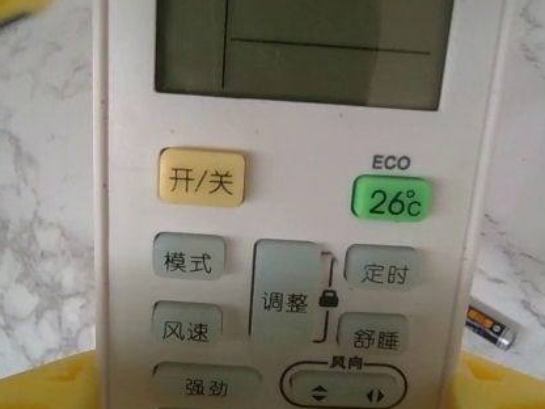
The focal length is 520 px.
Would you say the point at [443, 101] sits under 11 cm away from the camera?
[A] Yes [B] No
A
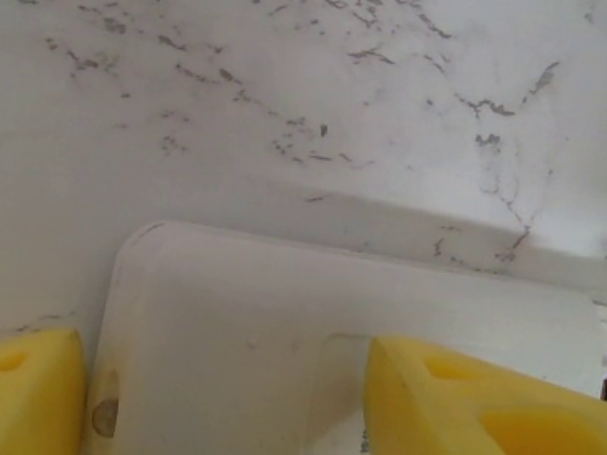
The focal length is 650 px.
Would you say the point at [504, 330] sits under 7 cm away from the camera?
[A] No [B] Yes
A
